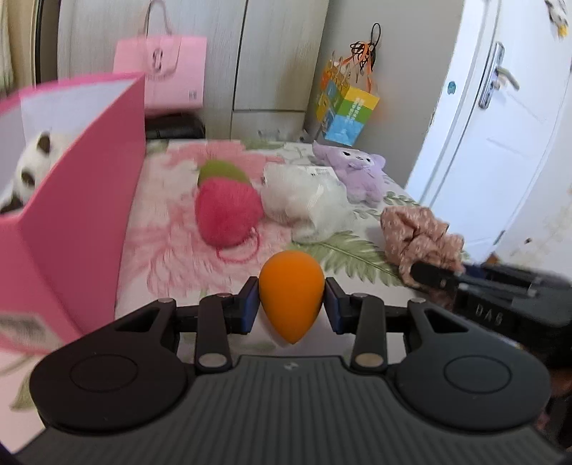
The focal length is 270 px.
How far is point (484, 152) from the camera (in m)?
0.693
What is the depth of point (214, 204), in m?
0.199
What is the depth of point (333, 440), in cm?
3.7
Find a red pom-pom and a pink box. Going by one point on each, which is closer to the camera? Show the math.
Red pom-pom: at (227, 215), depth ~ 19.9 cm
Pink box: at (82, 200), depth ~ 10.5 cm
Depths: 10.5 < 19.9
Answer: pink box
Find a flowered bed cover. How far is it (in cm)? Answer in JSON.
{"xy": [172, 229], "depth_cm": 21.6}
